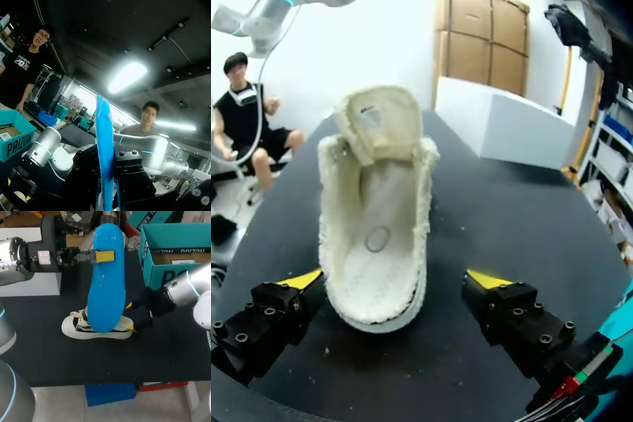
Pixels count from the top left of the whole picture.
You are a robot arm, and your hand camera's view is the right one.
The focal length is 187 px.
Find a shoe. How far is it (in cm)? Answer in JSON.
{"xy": [374, 238], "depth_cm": 17.8}
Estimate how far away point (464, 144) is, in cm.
39.3
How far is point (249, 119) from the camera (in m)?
0.88
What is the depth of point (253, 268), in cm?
15.5
